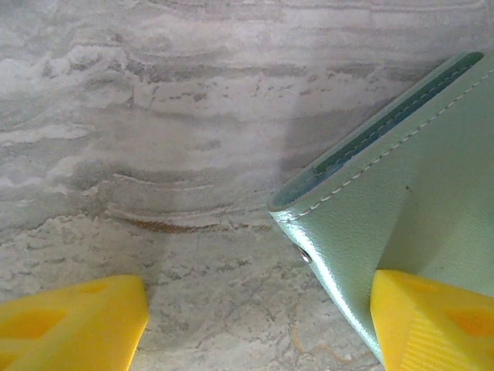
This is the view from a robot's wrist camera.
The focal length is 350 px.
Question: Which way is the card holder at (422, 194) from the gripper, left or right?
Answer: Right

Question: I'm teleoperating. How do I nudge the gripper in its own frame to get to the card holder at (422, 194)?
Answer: Right 4.2 cm, up 2.6 cm and forward 0.6 cm

